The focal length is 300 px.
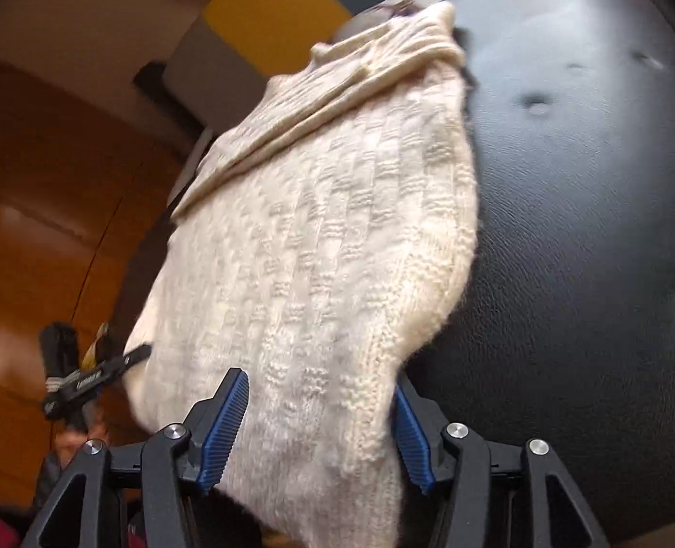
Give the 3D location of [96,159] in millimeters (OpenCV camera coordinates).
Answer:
(-1237, -638, 1086)

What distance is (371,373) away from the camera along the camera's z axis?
0.106m

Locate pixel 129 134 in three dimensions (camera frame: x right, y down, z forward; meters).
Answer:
(-1.174, -0.844, 1.258)

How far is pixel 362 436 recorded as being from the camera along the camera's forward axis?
0.096m

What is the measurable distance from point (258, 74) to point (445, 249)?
1068 millimetres

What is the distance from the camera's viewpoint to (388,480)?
9.0 centimetres

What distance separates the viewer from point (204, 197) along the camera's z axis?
40.6cm

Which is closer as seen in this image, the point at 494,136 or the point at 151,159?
the point at 494,136

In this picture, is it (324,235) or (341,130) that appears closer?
(324,235)

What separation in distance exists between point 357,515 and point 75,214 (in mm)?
1577

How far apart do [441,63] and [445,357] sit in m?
0.218

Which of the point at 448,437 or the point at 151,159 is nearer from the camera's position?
the point at 448,437

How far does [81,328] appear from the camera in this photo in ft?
2.957

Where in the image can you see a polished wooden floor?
(22, 228)

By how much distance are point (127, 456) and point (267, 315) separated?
0.131 metres

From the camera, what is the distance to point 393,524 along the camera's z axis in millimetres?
85

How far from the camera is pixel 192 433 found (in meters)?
0.072

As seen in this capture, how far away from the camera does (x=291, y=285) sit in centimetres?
18.1
